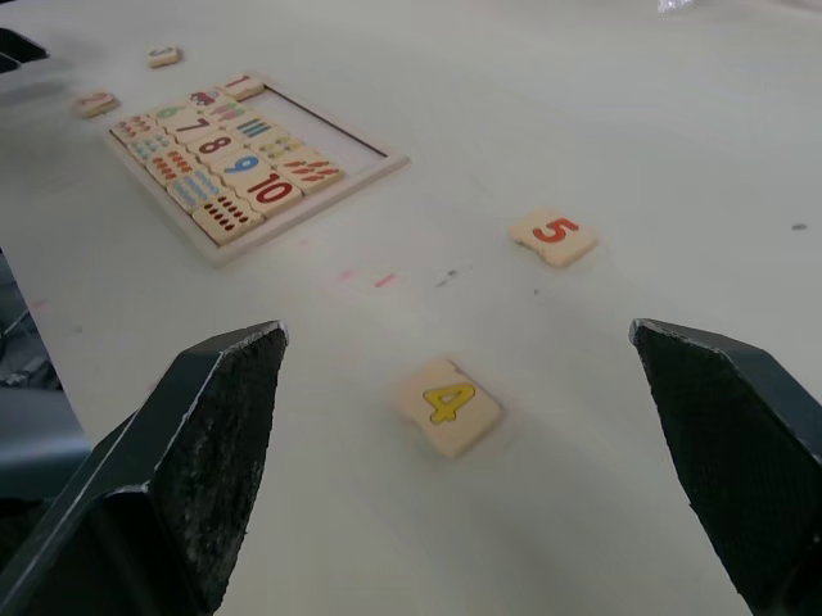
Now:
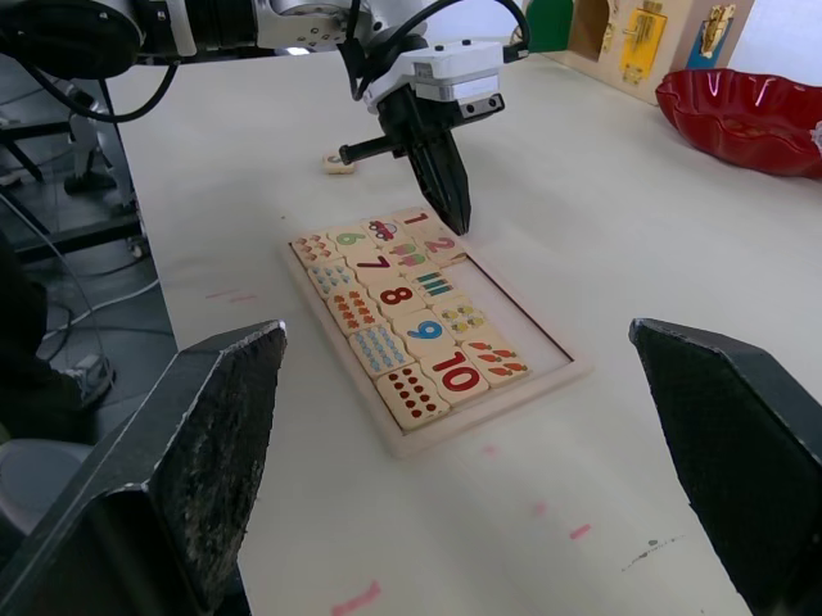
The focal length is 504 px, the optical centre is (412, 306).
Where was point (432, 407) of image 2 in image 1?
[244, 219]
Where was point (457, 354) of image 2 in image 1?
[272, 175]
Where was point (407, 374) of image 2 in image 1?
[222, 201]
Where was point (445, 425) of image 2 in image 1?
[258, 231]
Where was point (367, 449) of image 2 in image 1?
[184, 268]
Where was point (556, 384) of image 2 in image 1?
[370, 178]
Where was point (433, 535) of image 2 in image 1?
[244, 315]
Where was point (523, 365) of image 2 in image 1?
[336, 169]
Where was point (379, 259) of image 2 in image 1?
[199, 121]
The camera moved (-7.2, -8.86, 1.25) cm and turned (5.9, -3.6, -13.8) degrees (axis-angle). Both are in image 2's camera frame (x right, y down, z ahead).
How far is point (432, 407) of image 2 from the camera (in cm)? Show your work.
In image 1: (244, 219)
Lens distortion: small
Corrected for the turn = (244, 219) rotated by (-5.9, 3.6, 13.8) degrees = (299, 240)
Disparity in y = 240 - 407 = -167 px
Pixels from centre = 240 - 306 = -66 px
Depth = (focal length · move down - pixels from centre · move ahead) / disparity = (504 · (-8.86) - (-66) · 1.25) / (-167) = (-4465.44 - (-82.5)) / (-167) = -4382.94 / (-167) = 26.2 cm
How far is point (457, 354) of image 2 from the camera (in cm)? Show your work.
In image 1: (272, 175)
Lens distortion: small
Corrected for the turn = (272, 175) rotated by (-5.9, 3.6, 13.8) degrees = (336, 205)
Disparity in y = 205 - 354 = -149 px
Pixels from centre = 205 - 306 = -101 px
Depth = (focal length · move down - pixels from centre · move ahead) / disparity = (504 · (-8.86) - (-101) · 1.25) / (-149) = (-4465.44 - (-126.25)) / (-149) = -4339.19 / (-149) = 29.1 cm
